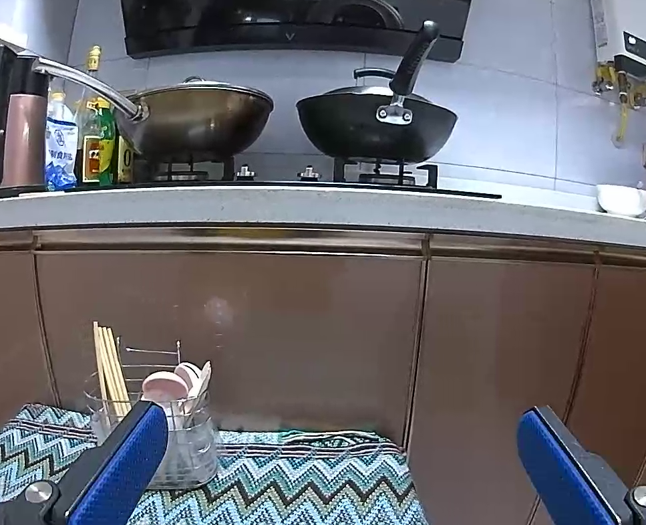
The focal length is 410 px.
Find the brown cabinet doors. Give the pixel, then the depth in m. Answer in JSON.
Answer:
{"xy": [234, 338], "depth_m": 0.535}

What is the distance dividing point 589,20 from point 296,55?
979mm

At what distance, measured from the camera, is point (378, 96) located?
63.7cm

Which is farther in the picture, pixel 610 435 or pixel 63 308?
pixel 610 435

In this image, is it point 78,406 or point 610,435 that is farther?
point 610,435

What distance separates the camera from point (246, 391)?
1.808 ft

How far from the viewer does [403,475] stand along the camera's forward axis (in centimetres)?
46.1

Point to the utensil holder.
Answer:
(174, 432)

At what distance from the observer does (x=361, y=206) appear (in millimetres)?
500

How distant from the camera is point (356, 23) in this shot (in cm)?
91.3

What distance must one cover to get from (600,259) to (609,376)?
0.728ft

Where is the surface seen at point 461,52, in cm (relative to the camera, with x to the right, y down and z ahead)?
(38.1, -59.6, 100.4)

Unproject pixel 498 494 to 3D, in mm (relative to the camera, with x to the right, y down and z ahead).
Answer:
(317, 420, 615)

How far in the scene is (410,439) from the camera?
579 millimetres

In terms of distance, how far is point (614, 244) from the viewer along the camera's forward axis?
52.7 centimetres

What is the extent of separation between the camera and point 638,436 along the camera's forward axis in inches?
24.11

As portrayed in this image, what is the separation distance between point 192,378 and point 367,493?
0.238 m

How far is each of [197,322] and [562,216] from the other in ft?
1.734

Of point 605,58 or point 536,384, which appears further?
point 605,58
